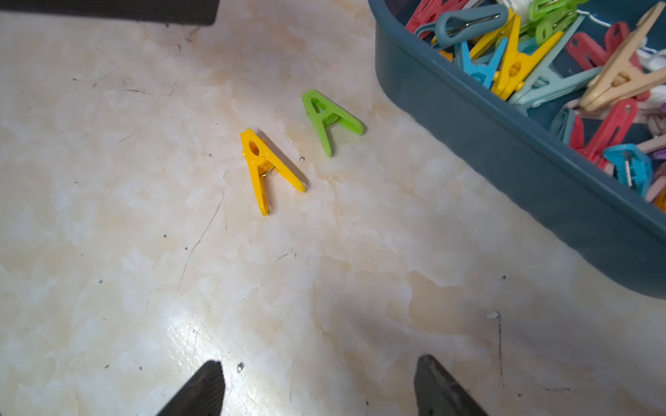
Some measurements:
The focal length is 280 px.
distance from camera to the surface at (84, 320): 17 centimeters.
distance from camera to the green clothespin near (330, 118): 20 centimeters.
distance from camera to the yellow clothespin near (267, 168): 19 centimeters.
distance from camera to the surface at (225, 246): 18 centimeters.
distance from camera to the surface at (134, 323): 17 centimeters.
